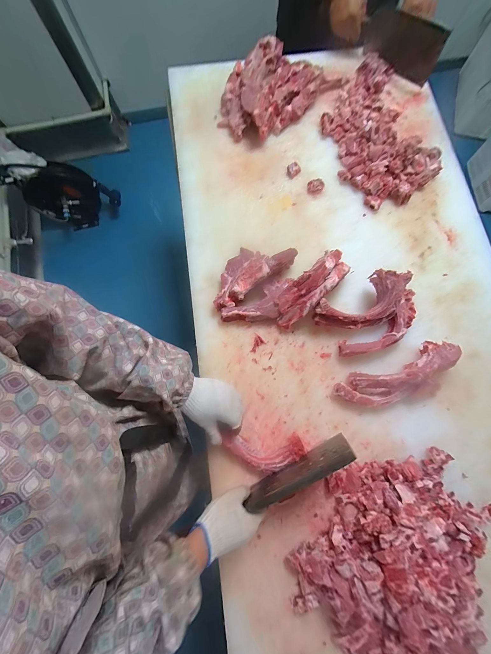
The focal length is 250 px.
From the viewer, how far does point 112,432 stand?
30.2cm

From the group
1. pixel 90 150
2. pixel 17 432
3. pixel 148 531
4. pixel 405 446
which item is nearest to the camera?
pixel 17 432

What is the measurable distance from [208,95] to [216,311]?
67.8 cm

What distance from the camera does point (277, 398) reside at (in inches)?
23.24

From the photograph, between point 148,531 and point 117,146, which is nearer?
point 148,531

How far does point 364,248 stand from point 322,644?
2.801ft

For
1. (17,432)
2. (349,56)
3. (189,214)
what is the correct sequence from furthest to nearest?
(349,56) > (189,214) > (17,432)

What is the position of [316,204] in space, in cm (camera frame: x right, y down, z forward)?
(19.3, -33.4, 68.8)

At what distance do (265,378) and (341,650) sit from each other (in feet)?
1.70

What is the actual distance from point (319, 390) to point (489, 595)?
1.752 feet

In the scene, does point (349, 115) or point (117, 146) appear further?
point (117, 146)

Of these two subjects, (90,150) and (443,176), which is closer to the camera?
(443,176)

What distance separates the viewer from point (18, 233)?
61.26 inches

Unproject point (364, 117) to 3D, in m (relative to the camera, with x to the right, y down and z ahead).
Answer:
(0.335, -0.590, 0.710)

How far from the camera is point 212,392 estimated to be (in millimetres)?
501

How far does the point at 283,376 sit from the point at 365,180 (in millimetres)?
560

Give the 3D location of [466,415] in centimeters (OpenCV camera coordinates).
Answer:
(50.7, 20.2, 57.8)

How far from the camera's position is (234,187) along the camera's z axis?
70.3 cm

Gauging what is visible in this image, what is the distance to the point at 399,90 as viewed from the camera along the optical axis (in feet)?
2.47

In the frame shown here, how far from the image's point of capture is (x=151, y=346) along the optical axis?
41.6 centimetres

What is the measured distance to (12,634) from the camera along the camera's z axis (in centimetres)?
16.6

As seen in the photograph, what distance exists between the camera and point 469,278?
0.65m

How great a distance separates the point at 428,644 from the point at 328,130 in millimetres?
1134
